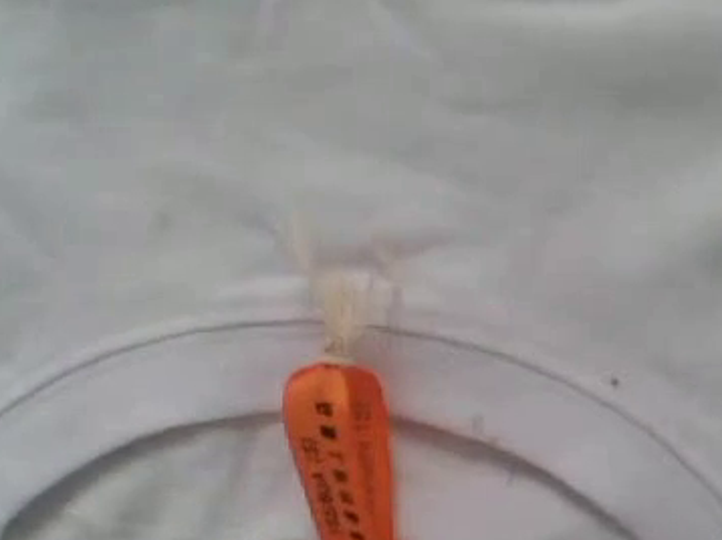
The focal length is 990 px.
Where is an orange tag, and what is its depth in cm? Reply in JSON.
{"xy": [335, 408], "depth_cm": 18.9}
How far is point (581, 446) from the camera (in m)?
0.206
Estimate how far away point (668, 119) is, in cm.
18.5
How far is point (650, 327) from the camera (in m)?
0.197
